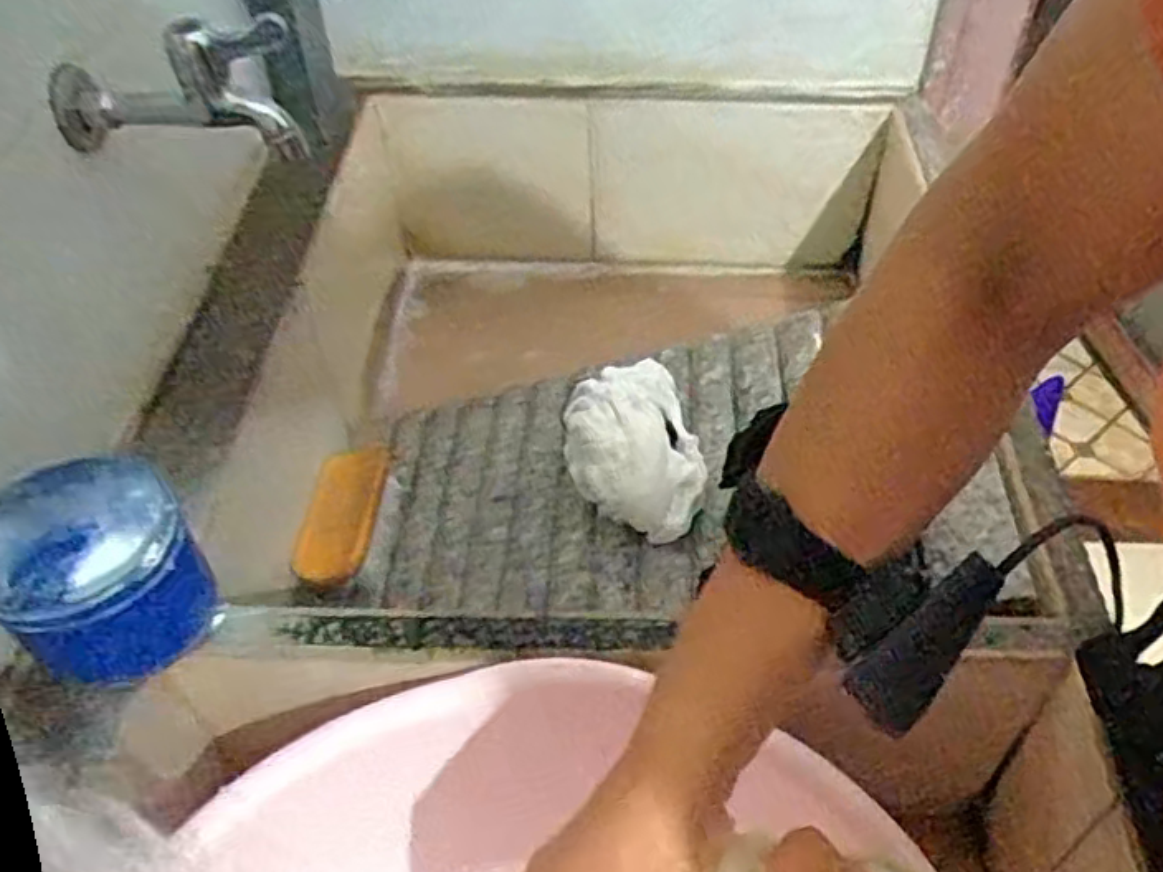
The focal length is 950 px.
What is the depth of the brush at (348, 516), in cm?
73.7
